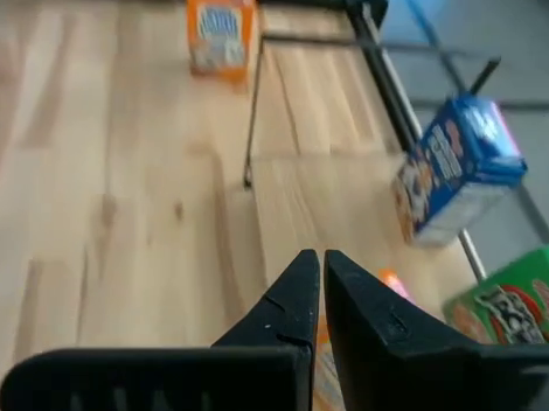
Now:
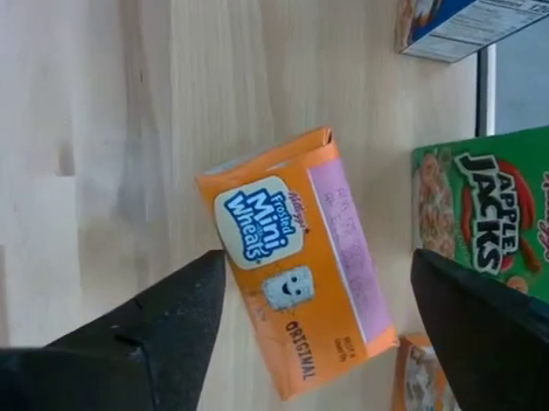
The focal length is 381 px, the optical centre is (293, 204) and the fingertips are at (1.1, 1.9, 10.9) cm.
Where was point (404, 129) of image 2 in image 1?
[431, 293]
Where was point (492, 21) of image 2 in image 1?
[461, 213]
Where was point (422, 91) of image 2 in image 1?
[433, 268]
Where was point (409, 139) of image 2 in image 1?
[436, 299]
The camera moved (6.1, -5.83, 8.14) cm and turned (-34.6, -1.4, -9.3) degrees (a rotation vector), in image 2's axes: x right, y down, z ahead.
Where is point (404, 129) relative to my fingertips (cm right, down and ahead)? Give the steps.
In image 1: (431, 293)
Lens distortion: small
Corrected for the turn = (431, 293) rotated by (34.6, 1.4, 9.3) degrees = (449, 79)
Disparity in y = 79 - 129 = -50 px
Pixels from centre = 79 - 204 = -125 px
Depth = (focal length × move down - pixels from centre × move ahead) / disparity = (381 × (-5.83) - (-125) × 8.14) / (-50) = (-2221.23 - (-1017.5)) / (-50) = -1203.73 / (-50) = 24.1 cm
Right of the camera = (x - centre x) × depth / focal length = (404 - 293) × 24.1 / 381 = 7.0 cm
Down from the camera = (y - centre y) × depth / focal length = (129 - 204) × 24.1 / 381 = -4.7 cm
From the fingertips = (right, down, depth) - fingertips = (7.0, -4.7, 24.1) - (1.1, 1.9, 10.9) = (5.9, -6.6, 13.2) cm
Between the fingers? no
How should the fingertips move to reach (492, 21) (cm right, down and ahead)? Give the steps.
In image 1: (461, 213)
Lens distortion: small, but the point shifts too little to triangulate reliably
Depth by eye ≈ 18.3 cm
Right of the camera ≈ 9.7 cm
Down from the camera ≈ -8.9 cm
From the fingertips = (right, down, depth) - fingertips = (9.7, -8.9, 18.3) - (1.1, 1.9, 10.9) = (8.6, -10.8, 7.4) cm
Between the fingers? no
